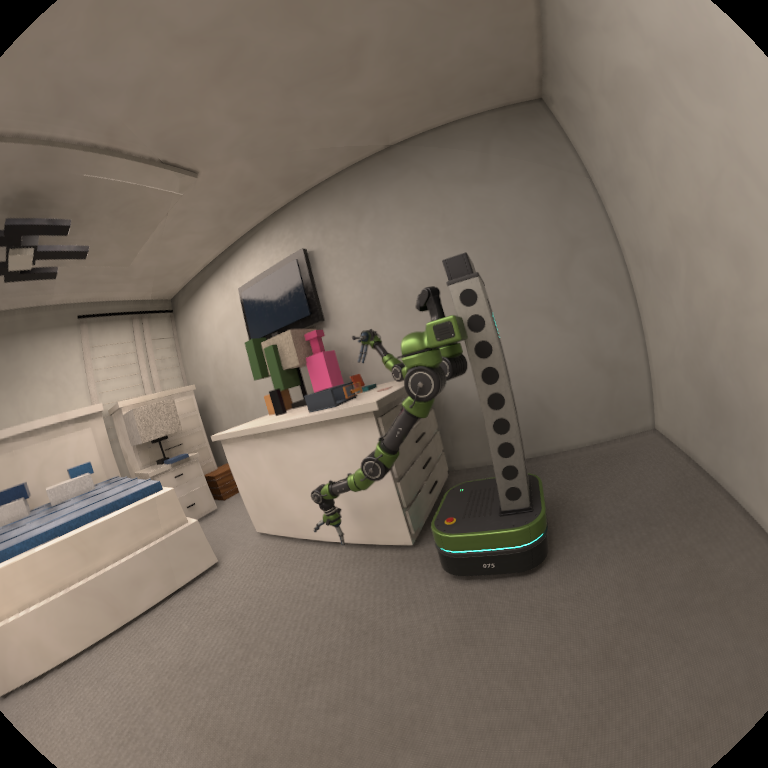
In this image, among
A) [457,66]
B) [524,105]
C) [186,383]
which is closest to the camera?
[457,66]

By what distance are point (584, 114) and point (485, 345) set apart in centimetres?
175.0

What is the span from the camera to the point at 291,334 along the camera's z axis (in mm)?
2063

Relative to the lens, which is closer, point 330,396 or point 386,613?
point 386,613

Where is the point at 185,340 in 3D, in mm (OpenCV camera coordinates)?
(-2634, -577, 3414)

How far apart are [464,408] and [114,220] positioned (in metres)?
3.119

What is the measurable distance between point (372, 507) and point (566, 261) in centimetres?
195.4

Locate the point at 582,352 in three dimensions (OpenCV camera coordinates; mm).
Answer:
(1342, -213, 1746)

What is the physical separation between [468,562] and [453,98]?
9.178ft

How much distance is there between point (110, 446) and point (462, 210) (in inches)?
159.89

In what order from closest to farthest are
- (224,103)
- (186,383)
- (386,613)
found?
(386,613) → (224,103) → (186,383)

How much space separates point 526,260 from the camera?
5.875 ft

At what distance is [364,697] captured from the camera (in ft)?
1.884

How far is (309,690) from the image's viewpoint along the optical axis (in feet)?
2.014

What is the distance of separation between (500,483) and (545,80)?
2644mm

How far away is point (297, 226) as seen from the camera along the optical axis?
2.443 metres

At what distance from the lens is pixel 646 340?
4.970 feet

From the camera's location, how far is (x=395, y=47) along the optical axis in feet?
3.111

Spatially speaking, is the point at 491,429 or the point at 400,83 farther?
the point at 400,83

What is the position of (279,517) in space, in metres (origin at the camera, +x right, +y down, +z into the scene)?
(-0.682, 0.872, 1.775)

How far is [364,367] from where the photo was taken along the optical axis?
2.416m

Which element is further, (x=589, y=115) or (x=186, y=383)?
(x=186, y=383)

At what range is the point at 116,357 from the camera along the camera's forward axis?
264.3 cm
